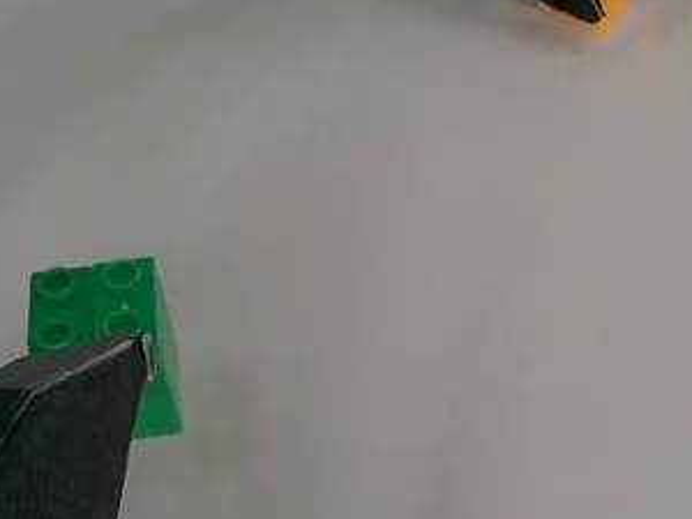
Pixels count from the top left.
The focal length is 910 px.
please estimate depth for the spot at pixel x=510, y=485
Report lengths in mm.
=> 231 mm.
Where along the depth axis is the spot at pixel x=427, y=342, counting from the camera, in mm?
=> 259 mm.
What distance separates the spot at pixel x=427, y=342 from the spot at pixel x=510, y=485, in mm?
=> 48 mm.
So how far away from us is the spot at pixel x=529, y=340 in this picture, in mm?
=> 260 mm.
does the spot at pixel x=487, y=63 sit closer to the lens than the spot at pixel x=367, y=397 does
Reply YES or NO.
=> NO.
